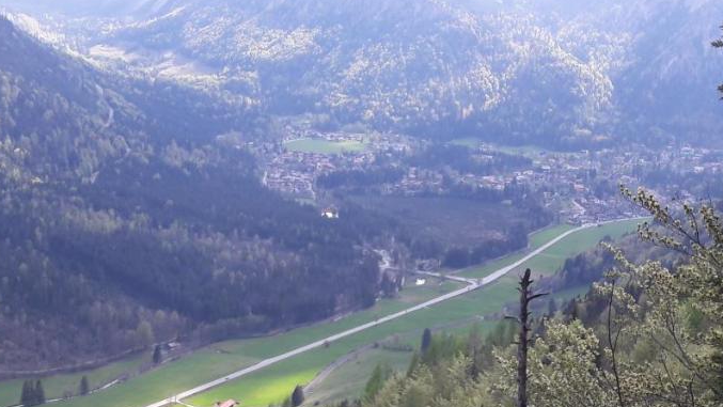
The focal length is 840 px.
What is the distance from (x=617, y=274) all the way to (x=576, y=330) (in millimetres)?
4698

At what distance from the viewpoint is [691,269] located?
10.2 m

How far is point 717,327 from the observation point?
11.5 meters

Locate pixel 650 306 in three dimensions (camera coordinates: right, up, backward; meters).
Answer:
(4.08, -1.45, -11.50)

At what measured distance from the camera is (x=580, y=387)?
43.0 ft

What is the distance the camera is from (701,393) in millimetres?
12870

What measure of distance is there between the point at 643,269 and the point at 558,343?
4337 millimetres

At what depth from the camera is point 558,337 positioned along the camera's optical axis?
14527 millimetres

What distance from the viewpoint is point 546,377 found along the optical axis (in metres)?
13.5

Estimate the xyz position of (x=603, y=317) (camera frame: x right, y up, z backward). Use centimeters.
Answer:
(1378, -649, -4660)

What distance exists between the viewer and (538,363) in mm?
15293

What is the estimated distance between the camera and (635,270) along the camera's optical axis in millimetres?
10818

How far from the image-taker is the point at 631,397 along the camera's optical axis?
11.2m

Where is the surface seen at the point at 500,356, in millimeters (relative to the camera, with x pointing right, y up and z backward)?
(2845, -3106, -16954)
